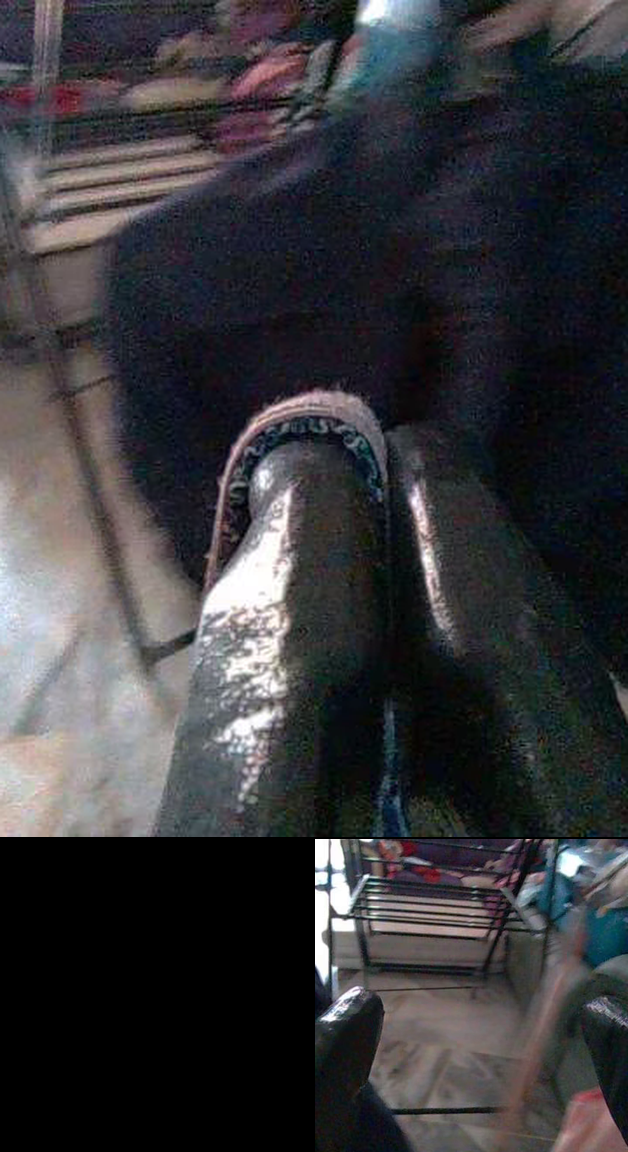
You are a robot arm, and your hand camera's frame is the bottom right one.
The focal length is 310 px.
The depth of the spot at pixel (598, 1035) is 91 mm.
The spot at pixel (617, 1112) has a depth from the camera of 83 mm.
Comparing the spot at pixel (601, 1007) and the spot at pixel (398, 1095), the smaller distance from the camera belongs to the spot at pixel (601, 1007).
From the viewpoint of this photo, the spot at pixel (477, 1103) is 954 mm away.
